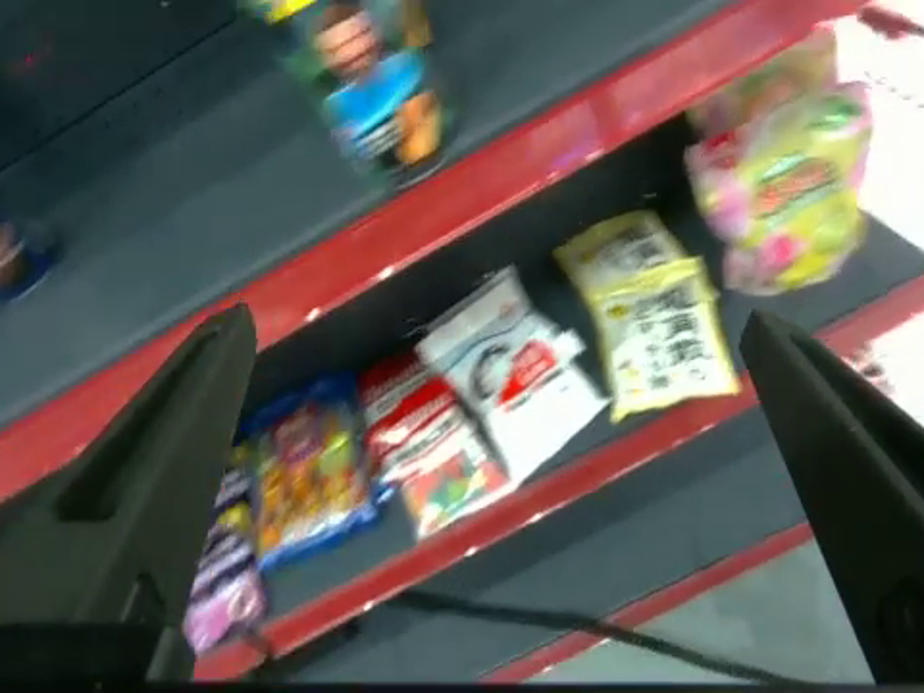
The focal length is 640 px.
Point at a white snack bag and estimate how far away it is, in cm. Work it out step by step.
Pixel: (497, 349)
Edges: (470, 407), (569, 332)
Apparent size = sqrt((569 - 470)^2 + (407 - 332)^2) = 124 px
True size ≈ 15.1 cm
Distance = focal length * true size / apparent size = 640 * 15.1 / 124 = 77.9 cm
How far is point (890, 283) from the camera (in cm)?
68.2
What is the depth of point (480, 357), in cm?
77.2
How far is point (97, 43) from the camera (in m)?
0.548
